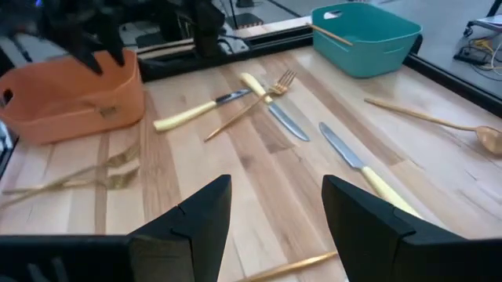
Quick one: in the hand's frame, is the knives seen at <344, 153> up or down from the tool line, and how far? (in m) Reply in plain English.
The gripper's vertical error to the knives seen at <344, 153>, expressed in its own frame, is 0.085 meters down.
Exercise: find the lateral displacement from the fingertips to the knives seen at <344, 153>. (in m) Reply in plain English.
Laterally, the knives seen at <344, 153> lies away from the gripper tips by 0.114 meters right.
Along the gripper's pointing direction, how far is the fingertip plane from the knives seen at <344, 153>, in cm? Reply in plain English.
Measured along the approach axis, the fingertips are short of the knives seen at <344, 153> by 23.6 centimeters.
